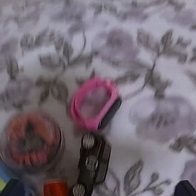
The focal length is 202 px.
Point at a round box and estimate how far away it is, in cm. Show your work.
Location: (32, 144)
Endpoints: (26, 173), (41, 112)
Size in pixels = √((41 − 26)² + (173 − 112)²) = 63 px
Real size ≈ 6.5 cm
Depth = focal length × real size / size in pixels = 202 × 6.5 / 63 = 20.8 cm
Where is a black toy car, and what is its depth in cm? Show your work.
Location: (92, 165)
Endpoints: (78, 169), (105, 176)
Size in pixels = √((105 − 78)² + (176 − 169)²) = 28 px
Real size ≈ 2.5 cm
Depth = focal length × real size / size in pixels = 202 × 2.5 / 28 = 18.0 cm
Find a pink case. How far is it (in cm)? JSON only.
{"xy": [94, 103], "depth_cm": 23.2}
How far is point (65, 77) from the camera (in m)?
0.261
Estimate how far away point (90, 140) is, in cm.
17.7
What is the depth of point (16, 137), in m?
0.203
